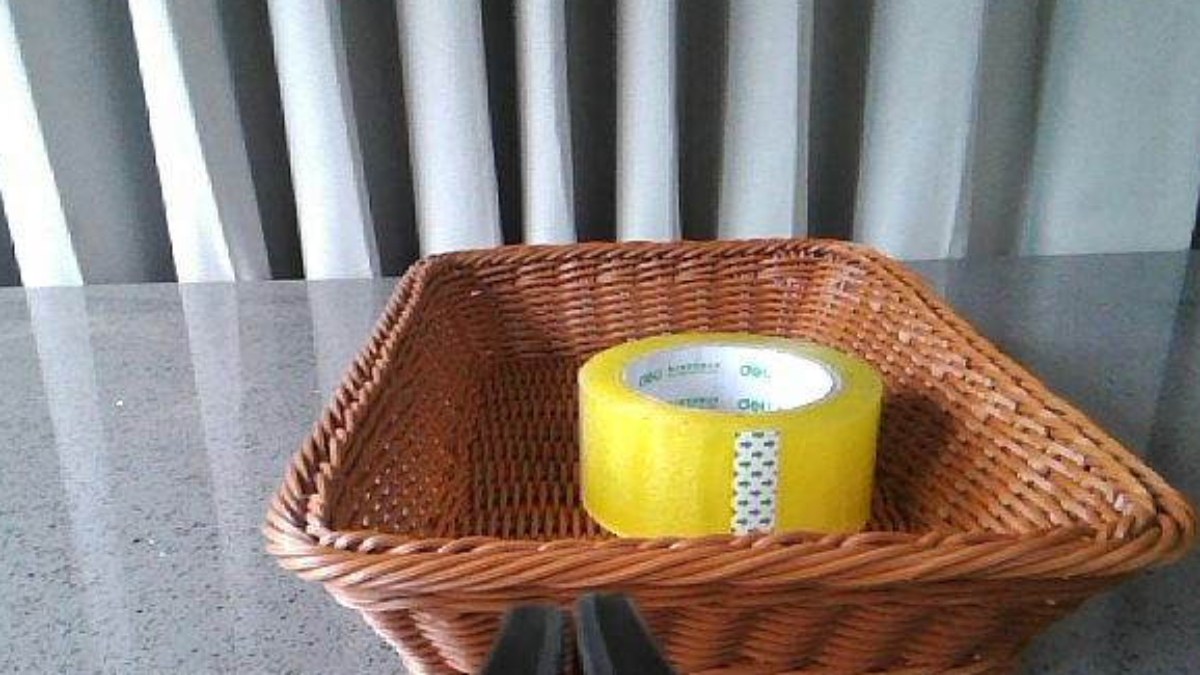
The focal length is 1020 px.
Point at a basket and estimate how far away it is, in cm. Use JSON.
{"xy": [447, 565], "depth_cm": 24.3}
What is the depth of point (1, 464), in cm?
47.2
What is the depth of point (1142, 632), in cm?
32.7
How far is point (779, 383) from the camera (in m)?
0.404
